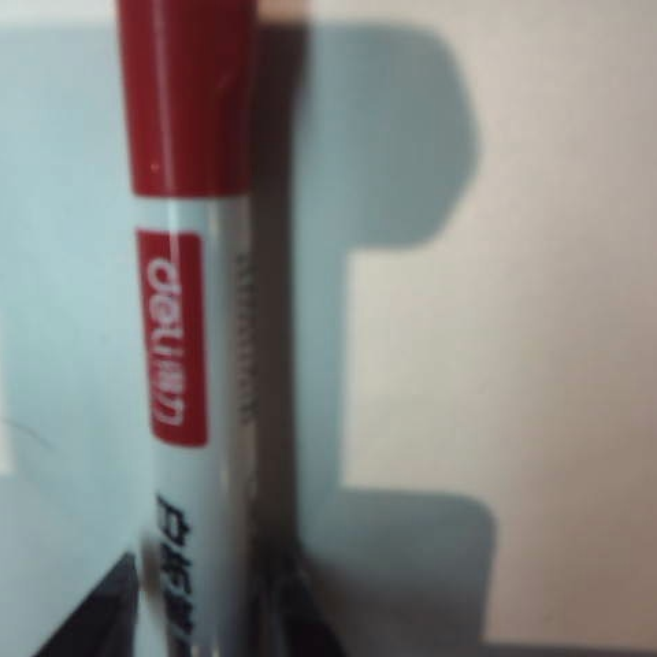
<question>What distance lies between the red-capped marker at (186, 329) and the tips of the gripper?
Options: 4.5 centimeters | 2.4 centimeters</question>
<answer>4.5 centimeters</answer>
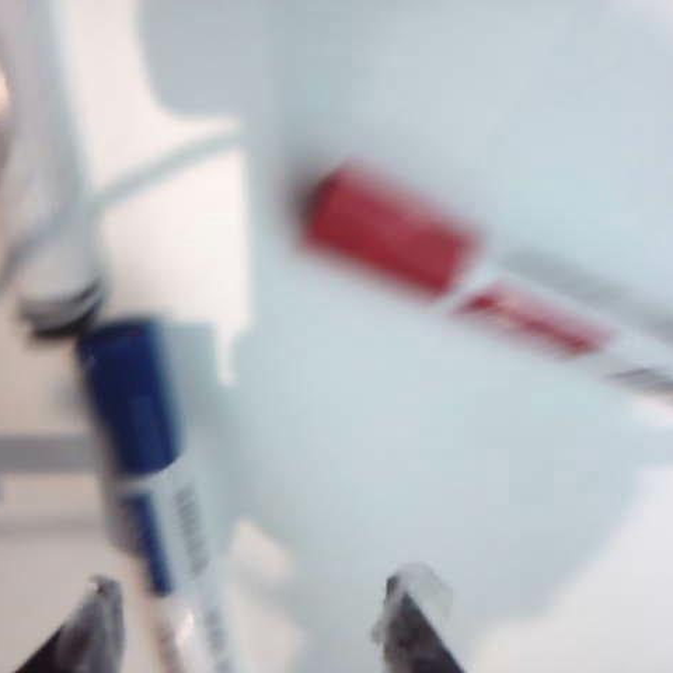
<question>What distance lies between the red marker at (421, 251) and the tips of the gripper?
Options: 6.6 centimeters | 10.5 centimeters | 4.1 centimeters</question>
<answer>6.6 centimeters</answer>
